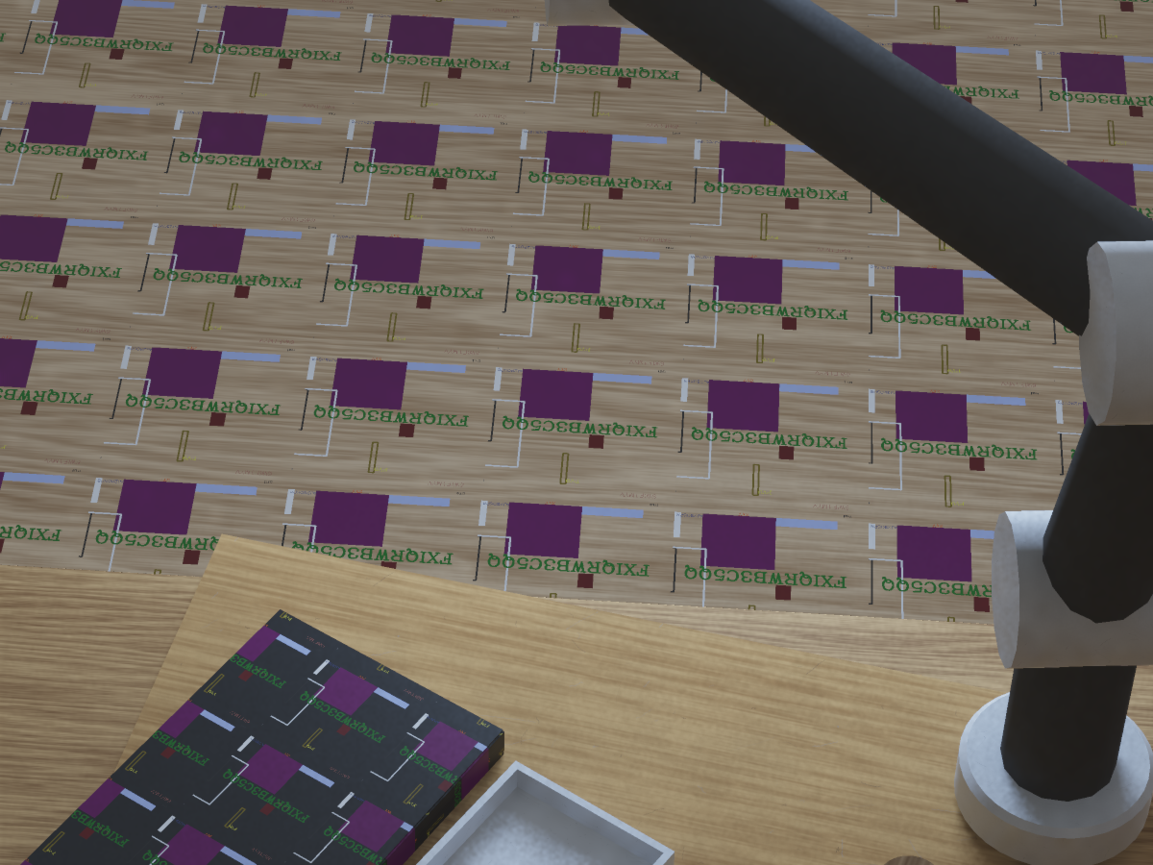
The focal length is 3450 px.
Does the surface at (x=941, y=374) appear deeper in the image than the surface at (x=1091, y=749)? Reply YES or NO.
YES

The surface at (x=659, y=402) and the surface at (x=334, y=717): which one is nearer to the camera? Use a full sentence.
The surface at (x=659, y=402) and the surface at (x=334, y=717) differ in depth, and the closer of them is the surface at (x=334, y=717).

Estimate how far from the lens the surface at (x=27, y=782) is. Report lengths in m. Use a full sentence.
Along the camera's viewing axis, the surface at (x=27, y=782) is 1.97 m out.

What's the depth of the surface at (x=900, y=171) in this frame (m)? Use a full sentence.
From where the picture was taken, the surface at (x=900, y=171) is about 1.74 m away.

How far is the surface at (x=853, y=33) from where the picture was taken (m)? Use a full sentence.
The surface at (x=853, y=33) is at a depth of 1.82 m.

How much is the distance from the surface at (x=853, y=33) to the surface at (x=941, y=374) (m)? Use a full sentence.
The direct distance between the surface at (x=853, y=33) and the surface at (x=941, y=374) works out to 1.69 m.

